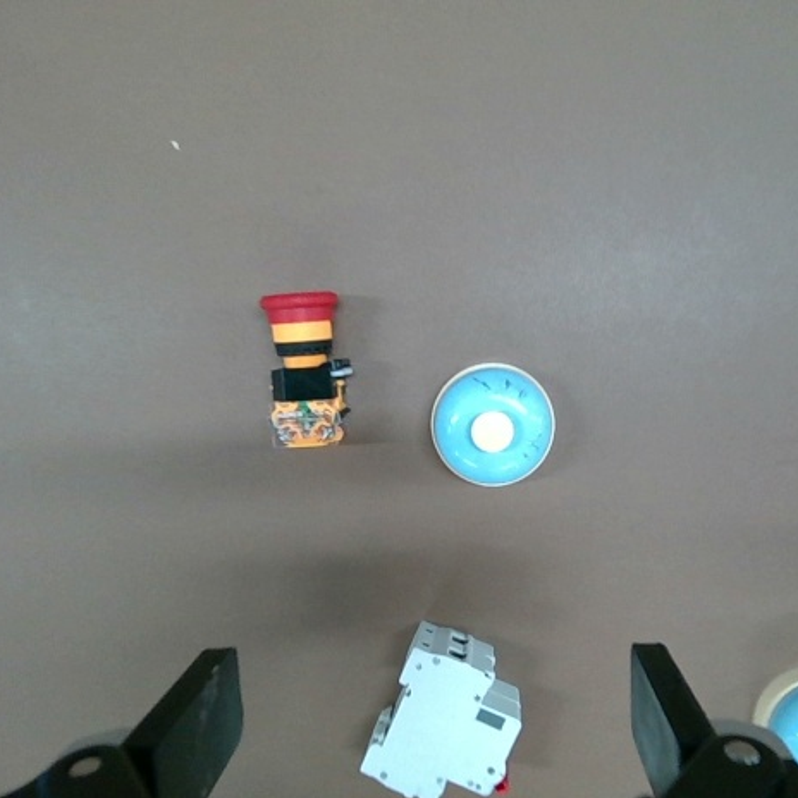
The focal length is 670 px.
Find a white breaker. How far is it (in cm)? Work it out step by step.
Location: (449, 730)
Opposite edges: (396, 701), (513, 742)
Size in pixels = √((513 - 396)² + (742 - 701)²) = 124 px
Real size ≈ 6.2 cm
Distance from the camera = focal length · real size / size in pixels = 670 · 6.2 / 124 = 33.5 cm
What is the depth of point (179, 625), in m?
0.369
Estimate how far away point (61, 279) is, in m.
0.354
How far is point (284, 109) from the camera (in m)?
0.342
